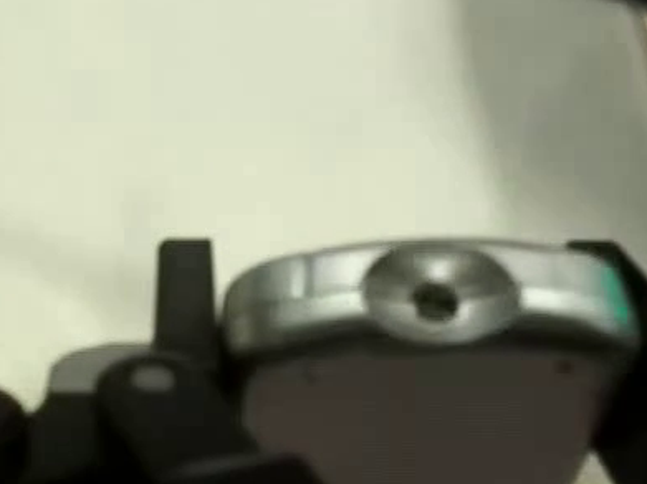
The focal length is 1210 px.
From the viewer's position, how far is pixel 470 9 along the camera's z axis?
0.601 metres

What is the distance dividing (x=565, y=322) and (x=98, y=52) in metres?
0.447

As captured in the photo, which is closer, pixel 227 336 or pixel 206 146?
pixel 227 336

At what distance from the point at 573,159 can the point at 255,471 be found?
0.489 m

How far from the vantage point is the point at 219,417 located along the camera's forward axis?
11.9 cm

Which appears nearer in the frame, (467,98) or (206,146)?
(206,146)

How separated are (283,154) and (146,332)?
105 millimetres

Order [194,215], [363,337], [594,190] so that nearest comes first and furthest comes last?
[363,337], [194,215], [594,190]

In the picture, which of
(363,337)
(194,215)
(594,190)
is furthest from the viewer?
(594,190)

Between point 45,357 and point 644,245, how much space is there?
0.270 m

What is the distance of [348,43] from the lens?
0.579 m

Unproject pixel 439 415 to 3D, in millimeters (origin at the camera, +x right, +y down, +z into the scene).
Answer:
(13, 20, 146)

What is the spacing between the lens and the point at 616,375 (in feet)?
0.481

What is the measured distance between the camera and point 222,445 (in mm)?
113

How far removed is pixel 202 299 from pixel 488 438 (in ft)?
0.124

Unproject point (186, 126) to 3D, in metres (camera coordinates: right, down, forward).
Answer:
(-0.063, -0.053, 0.545)

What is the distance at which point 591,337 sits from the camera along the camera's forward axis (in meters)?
0.140

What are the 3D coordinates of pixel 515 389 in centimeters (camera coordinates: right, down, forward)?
(2.1, 1.7, 14.3)

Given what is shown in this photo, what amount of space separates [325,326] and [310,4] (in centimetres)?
46.5

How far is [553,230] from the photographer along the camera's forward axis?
1.825ft

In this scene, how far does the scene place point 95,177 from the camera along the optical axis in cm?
52.7

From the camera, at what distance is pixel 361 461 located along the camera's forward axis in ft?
0.494
